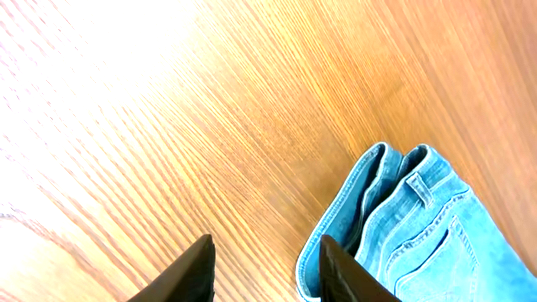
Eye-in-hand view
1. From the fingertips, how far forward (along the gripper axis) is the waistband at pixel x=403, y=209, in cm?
14.5 cm
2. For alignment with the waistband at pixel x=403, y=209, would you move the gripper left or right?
Right
